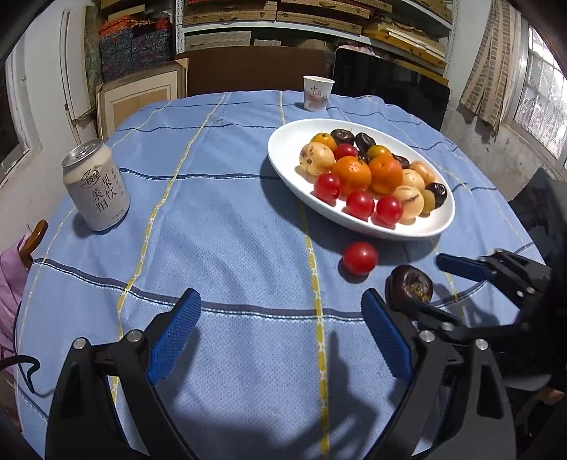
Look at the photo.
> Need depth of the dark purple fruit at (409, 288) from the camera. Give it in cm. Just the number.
15.1
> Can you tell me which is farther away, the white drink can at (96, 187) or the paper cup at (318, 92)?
paper cup
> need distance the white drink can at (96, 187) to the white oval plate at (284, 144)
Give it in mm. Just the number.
228
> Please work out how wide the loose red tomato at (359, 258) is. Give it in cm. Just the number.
3.0
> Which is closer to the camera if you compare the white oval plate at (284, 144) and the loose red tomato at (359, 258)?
loose red tomato
